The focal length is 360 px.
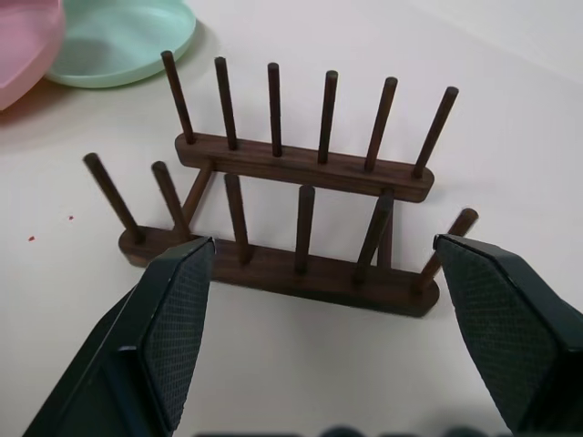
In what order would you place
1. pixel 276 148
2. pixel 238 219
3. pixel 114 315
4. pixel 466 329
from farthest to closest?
pixel 276 148
pixel 238 219
pixel 466 329
pixel 114 315

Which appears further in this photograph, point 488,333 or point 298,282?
point 298,282

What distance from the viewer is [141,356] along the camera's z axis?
6.0 cm

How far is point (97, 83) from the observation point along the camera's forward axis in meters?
0.330

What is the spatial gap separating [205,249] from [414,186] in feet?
0.675

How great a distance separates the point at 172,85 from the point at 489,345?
0.793ft

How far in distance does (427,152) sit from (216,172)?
0.521 feet

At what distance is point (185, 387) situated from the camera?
7.7 centimetres

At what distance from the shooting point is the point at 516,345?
70 mm

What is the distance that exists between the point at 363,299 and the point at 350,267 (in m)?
0.021

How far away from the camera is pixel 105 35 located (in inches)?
15.35

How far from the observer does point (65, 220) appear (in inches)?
10.11

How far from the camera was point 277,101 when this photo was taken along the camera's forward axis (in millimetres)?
238

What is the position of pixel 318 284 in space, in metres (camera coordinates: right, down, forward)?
(0.019, 0.038, 0.216)

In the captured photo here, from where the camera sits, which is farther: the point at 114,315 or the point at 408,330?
the point at 408,330

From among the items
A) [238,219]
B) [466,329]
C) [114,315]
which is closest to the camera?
[114,315]

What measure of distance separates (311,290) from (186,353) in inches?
5.65

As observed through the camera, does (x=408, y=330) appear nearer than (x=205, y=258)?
No

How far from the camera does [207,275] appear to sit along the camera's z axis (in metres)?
0.097

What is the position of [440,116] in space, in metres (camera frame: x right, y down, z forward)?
(0.097, -0.066, 0.226)

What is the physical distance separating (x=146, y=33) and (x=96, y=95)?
0.357 feet

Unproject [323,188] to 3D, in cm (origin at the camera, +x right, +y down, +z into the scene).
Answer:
(2.9, -2.4, 28.1)

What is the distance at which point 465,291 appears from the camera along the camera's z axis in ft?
0.295
